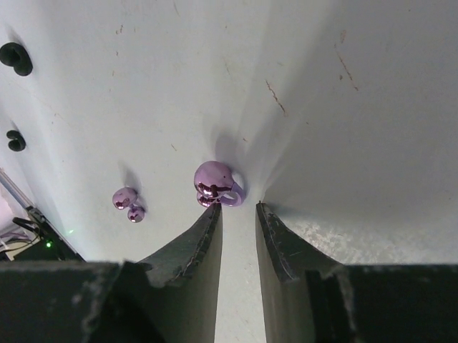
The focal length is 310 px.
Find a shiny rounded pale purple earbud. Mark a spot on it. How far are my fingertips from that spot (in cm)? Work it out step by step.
Where the fingertips would meet: at (239, 208), depth ≈ 14.9 cm
Shiny rounded pale purple earbud: at (218, 189), depth ≈ 14.5 cm
Ahead = object depth − fingertip depth = 14.5 − 14.9 = -0.4 cm
Right of the fingertips ≈ -1.0 cm
Down from the fingertips ≈ -1.0 cm
Total distance = √(ahead² + right² + down²) = √((-0.4)² + (-1.0)² + (-1.0)²) = 1.5 cm
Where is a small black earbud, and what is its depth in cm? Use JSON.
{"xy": [13, 56], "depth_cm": 24.4}
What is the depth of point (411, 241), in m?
0.11
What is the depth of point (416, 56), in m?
0.08
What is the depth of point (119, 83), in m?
0.18
